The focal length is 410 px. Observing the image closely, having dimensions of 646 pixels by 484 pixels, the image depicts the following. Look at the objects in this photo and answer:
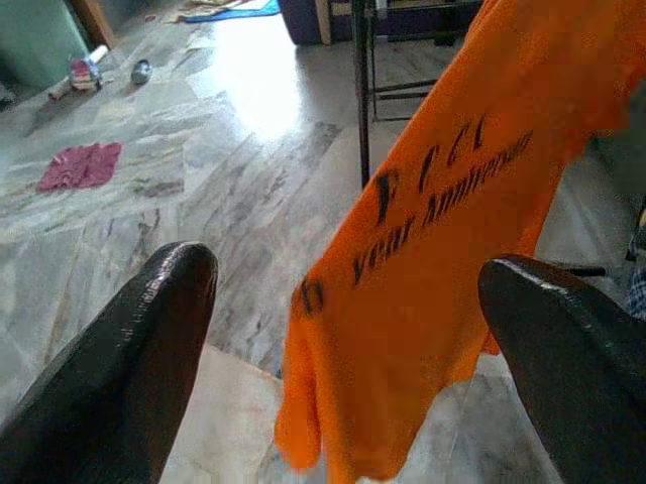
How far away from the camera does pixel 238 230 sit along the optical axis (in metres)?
1.044

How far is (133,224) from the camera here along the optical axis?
1105 mm

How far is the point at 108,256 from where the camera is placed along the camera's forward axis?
1.040 meters

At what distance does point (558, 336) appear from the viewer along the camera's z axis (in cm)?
7.1

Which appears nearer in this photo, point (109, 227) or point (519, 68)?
point (519, 68)

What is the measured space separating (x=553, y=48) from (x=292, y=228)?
83.7 cm

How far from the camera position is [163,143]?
1330 mm

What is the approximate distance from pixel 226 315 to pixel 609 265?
2.683ft

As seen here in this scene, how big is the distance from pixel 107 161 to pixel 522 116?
1.366m

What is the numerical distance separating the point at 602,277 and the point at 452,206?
2.588 feet

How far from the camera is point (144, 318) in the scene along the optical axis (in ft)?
0.219

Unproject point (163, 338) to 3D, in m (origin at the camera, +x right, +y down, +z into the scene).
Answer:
(-0.028, 0.017, 0.069)

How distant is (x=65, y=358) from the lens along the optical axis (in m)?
0.060

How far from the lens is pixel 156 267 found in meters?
0.080

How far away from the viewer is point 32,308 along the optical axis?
37.90 inches

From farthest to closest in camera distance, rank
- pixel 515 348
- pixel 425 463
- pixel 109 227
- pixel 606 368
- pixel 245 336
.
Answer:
pixel 109 227 → pixel 245 336 → pixel 425 463 → pixel 515 348 → pixel 606 368

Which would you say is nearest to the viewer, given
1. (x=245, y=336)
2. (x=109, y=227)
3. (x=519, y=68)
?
(x=519, y=68)

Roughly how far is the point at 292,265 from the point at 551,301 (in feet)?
2.914

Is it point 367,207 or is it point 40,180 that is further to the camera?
point 40,180

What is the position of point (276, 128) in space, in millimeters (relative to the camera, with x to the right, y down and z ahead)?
(-161, -353, 1307)

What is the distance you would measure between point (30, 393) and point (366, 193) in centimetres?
13.2

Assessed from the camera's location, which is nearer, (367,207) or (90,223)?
(367,207)

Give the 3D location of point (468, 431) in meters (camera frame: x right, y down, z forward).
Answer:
(0.242, 0.328, 0.688)
